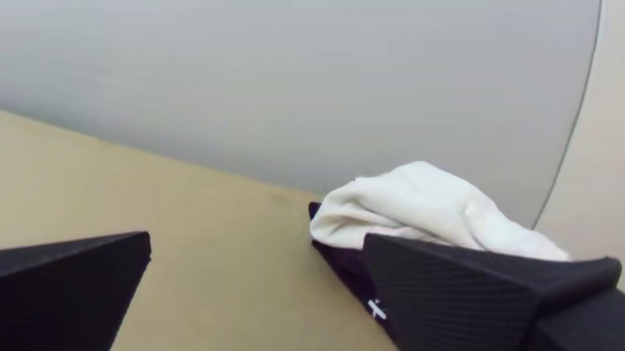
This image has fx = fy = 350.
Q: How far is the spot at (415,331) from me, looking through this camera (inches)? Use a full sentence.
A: The spot at (415,331) lies at roughly 3.1 inches from the camera.
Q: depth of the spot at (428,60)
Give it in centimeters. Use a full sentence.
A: The spot at (428,60) has a depth from the camera of 54.4 centimeters.
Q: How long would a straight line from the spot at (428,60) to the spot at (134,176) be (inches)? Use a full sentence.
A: The direct distance between the spot at (428,60) and the spot at (134,176) works out to 19.9 inches.
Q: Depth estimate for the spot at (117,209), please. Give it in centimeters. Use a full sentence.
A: Along the camera's viewing axis, the spot at (117,209) is 37.1 centimeters out.
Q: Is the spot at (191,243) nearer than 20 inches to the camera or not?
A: yes
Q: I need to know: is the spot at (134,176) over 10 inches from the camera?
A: yes
